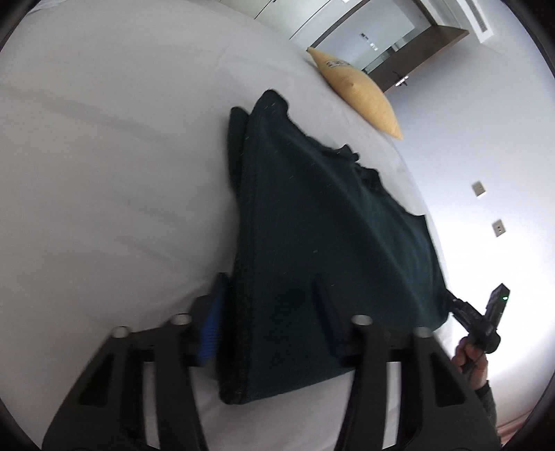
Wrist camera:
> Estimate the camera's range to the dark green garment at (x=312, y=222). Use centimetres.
17 centimetres
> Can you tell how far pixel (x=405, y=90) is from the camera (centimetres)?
164 centimetres
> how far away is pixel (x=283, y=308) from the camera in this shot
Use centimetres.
12 centimetres
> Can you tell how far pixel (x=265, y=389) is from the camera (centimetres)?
10 centimetres
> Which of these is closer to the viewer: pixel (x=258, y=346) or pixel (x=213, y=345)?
Pixel (x=213, y=345)
